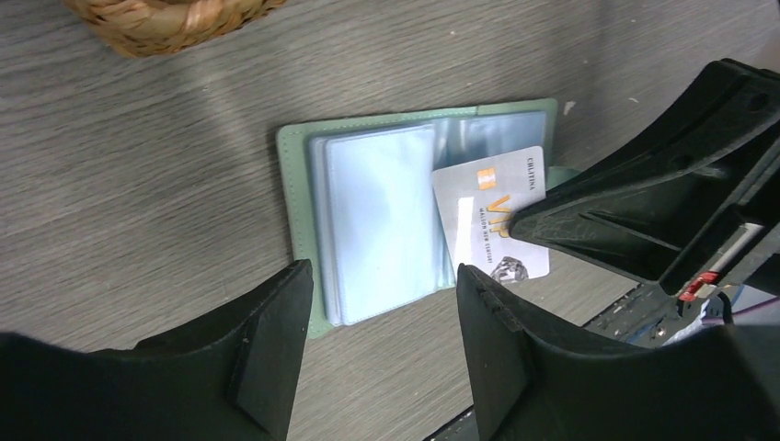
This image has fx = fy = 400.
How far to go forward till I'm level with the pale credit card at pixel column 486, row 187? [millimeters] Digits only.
61
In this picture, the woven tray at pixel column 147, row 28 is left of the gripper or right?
left
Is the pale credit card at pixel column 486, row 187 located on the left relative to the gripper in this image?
No.
